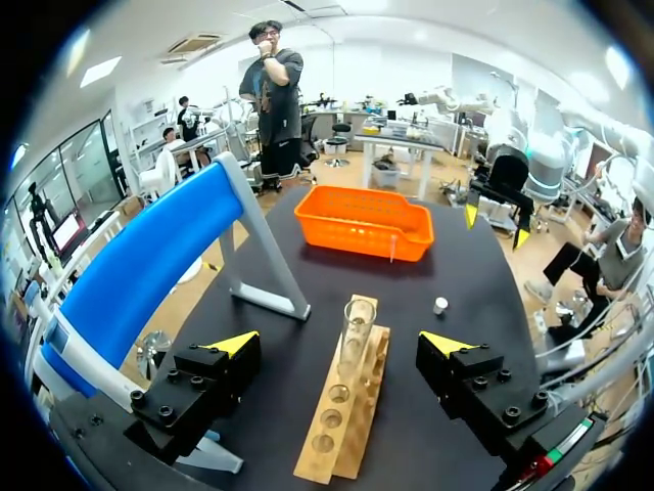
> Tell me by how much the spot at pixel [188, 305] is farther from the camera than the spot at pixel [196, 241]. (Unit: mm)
1074 mm.
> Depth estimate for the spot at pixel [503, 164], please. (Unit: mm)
261 mm or so.
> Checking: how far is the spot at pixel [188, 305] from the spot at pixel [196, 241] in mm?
It comes to 1460 mm.
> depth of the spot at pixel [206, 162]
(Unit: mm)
Roughly 3001 mm.
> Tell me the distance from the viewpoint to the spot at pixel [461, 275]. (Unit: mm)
About 426 mm from the camera.
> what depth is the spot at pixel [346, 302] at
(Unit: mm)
It's roughly 388 mm from the lens.
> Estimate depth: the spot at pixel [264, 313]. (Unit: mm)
I'd say 368 mm.
